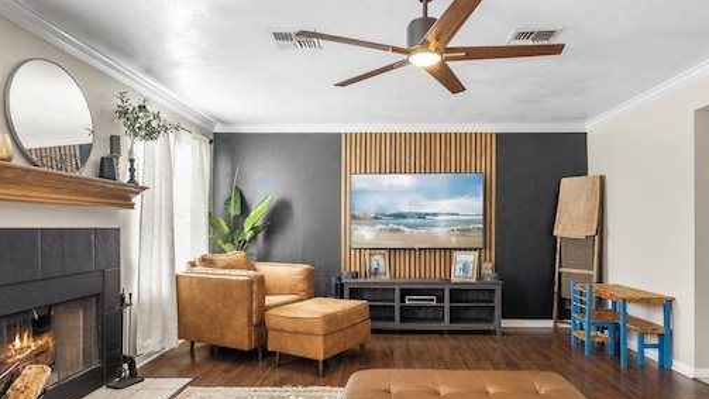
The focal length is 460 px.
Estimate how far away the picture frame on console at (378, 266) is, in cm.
557.0
